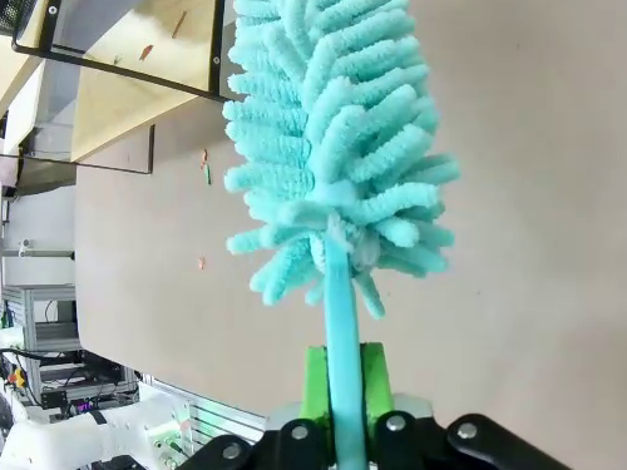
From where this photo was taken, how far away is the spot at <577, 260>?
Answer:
38 cm
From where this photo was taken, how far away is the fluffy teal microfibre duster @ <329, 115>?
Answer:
13 cm
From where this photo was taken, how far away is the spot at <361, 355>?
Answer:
13 cm
